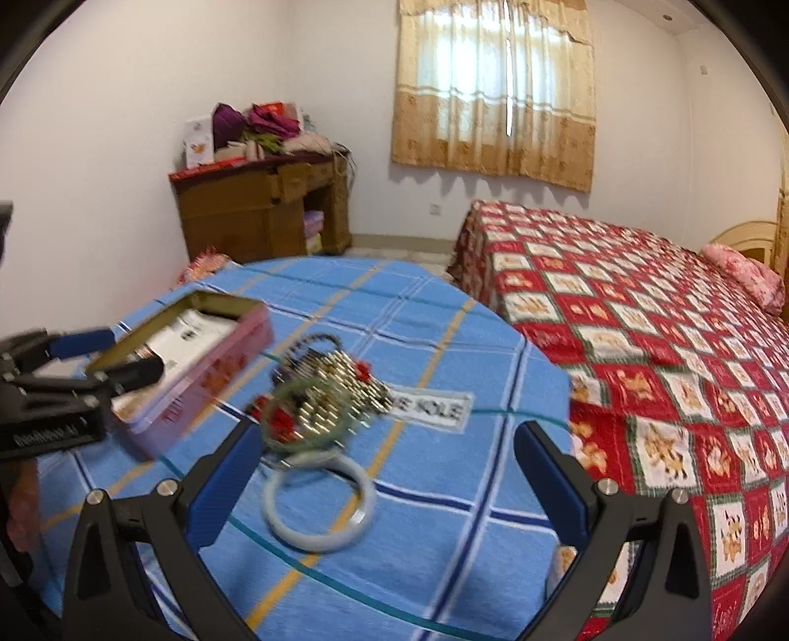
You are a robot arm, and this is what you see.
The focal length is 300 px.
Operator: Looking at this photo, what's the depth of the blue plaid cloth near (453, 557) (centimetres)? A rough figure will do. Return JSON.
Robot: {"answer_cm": 13}
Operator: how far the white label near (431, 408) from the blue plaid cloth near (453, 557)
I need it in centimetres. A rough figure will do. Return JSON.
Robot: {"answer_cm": 12}
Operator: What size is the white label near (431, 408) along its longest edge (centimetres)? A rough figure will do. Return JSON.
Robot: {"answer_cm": 6}
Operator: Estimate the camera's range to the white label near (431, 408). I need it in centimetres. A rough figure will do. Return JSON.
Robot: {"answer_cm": 23}
